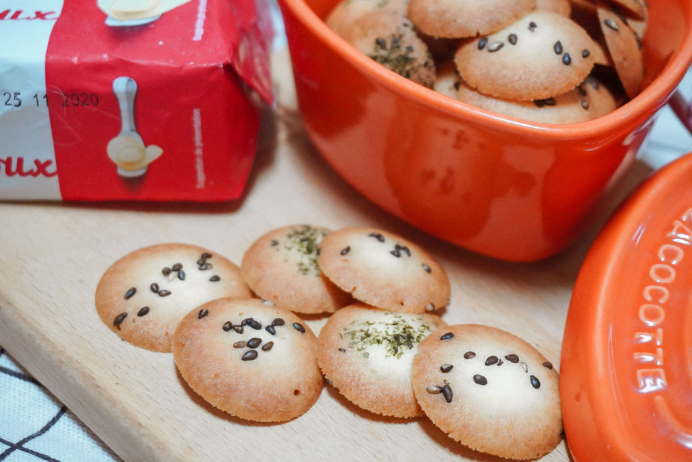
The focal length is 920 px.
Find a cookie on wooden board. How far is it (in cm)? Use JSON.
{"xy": [163, 290], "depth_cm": 26.8}
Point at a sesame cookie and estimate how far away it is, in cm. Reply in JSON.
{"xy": [548, 107], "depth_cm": 26.7}
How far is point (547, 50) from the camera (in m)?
0.27
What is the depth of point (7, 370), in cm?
28.0
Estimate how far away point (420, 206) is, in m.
0.29
